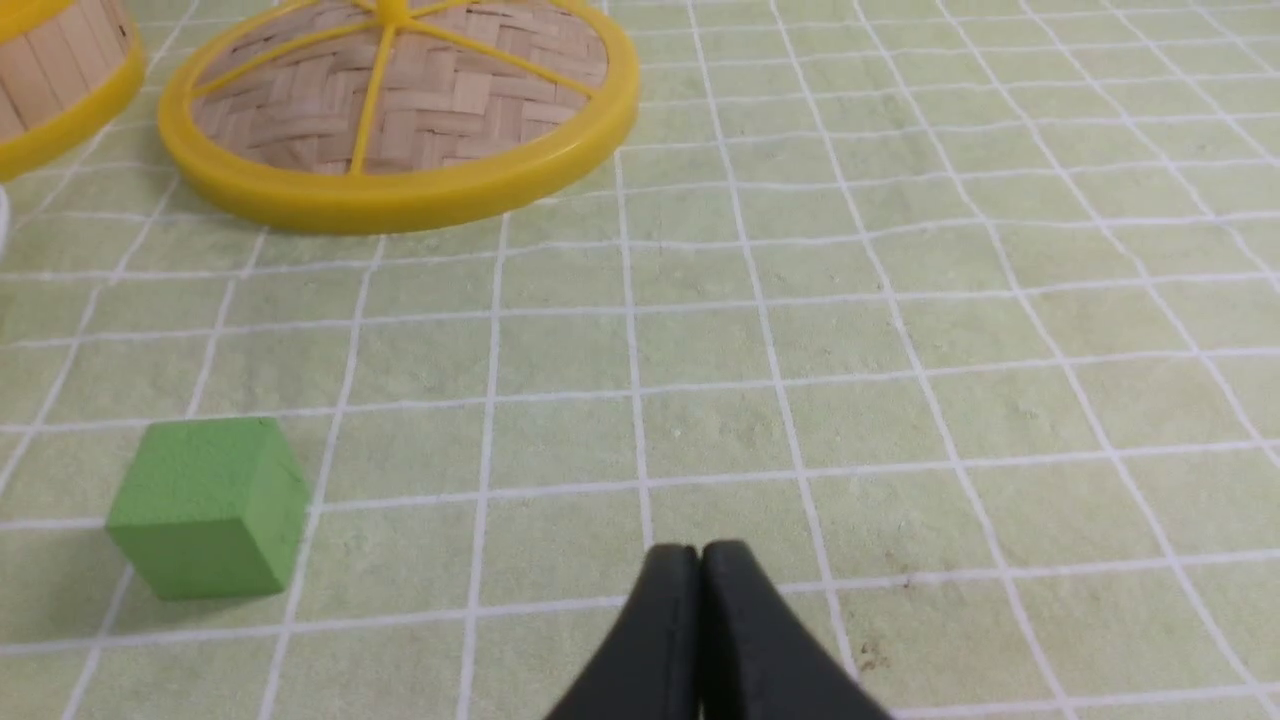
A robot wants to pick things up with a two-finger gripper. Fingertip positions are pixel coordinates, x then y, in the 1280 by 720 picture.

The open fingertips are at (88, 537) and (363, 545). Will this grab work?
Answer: Yes

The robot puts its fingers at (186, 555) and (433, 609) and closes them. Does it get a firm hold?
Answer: No

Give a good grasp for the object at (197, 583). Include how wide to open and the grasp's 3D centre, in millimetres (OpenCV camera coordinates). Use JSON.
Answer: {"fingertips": [[85, 527], [374, 538]], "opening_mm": 82, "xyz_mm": [-120, 44, 253]}

